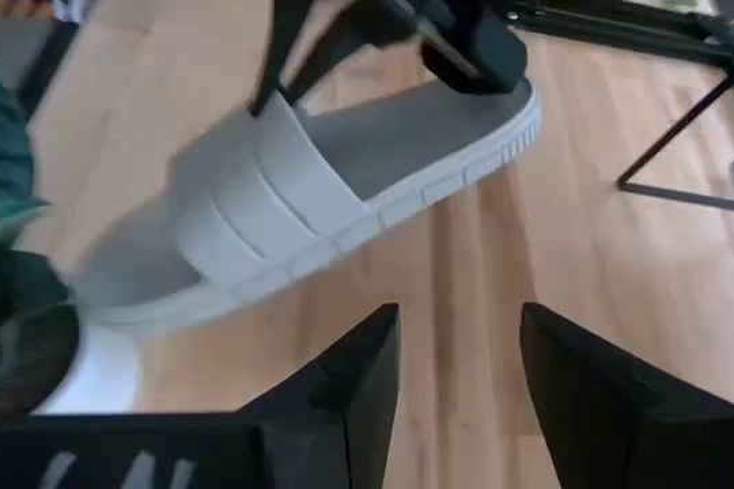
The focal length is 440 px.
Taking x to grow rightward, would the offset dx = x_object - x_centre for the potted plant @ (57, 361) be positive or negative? negative
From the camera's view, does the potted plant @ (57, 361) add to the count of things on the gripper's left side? yes
